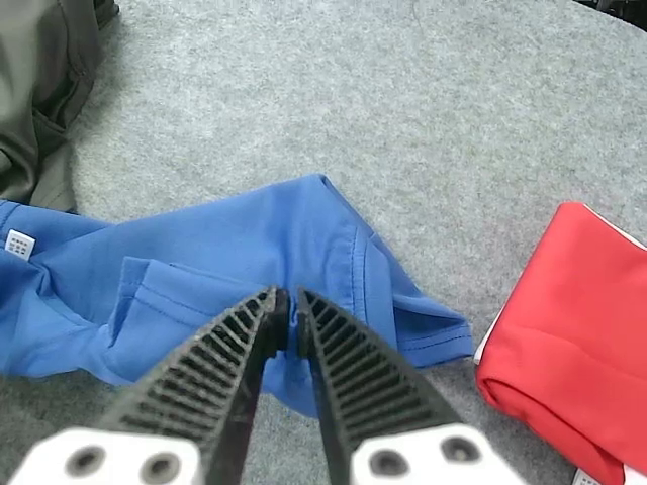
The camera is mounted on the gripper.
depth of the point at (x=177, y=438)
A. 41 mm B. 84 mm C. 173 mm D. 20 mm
B
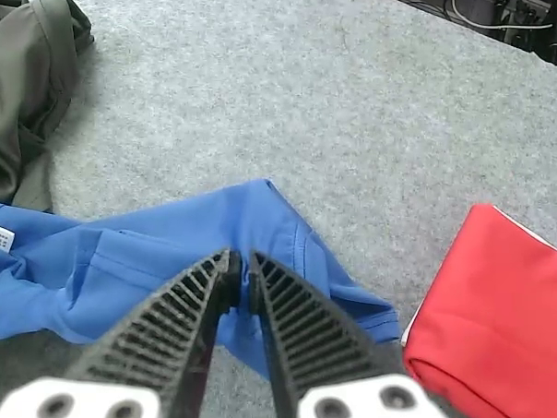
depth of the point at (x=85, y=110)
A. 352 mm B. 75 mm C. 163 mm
A
